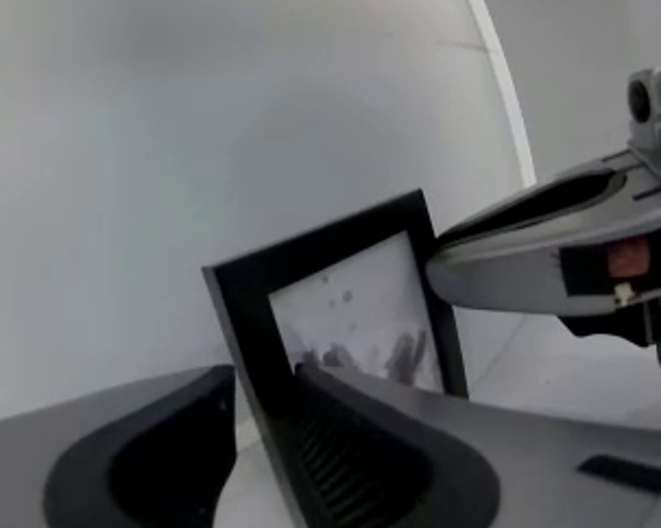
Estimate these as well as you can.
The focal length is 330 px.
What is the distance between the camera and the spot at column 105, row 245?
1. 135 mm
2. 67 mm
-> 1
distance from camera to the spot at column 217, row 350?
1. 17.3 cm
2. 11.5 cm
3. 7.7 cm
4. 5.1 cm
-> 1
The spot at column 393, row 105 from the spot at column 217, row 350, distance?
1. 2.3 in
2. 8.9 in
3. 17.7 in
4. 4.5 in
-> 2
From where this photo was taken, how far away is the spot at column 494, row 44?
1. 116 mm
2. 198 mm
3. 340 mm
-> 3
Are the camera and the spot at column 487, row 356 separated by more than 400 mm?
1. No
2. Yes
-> 1
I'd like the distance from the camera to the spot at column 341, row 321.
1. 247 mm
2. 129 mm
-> 2
